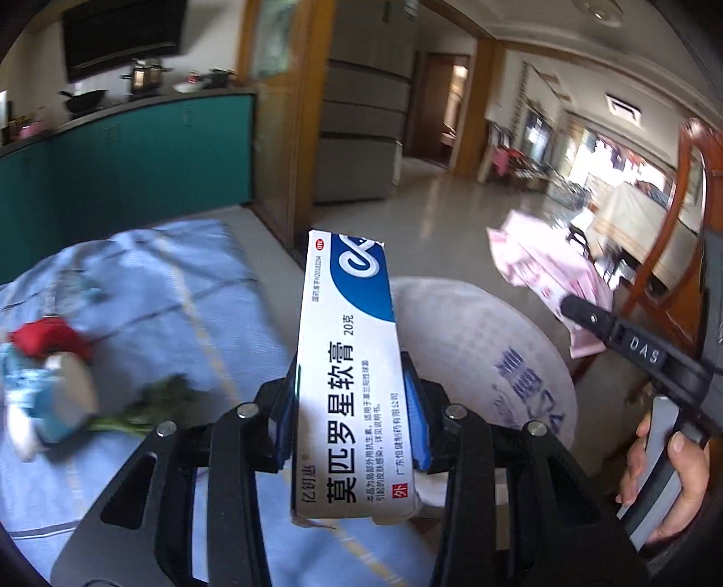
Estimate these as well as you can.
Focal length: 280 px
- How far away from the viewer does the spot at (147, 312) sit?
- 0.224 meters
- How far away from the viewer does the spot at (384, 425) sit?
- 0.090 meters
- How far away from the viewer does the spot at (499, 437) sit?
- 0.067 meters
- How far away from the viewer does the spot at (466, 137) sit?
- 3.497 meters
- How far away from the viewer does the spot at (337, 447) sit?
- 0.082 meters
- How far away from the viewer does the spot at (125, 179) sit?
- 1.094 meters
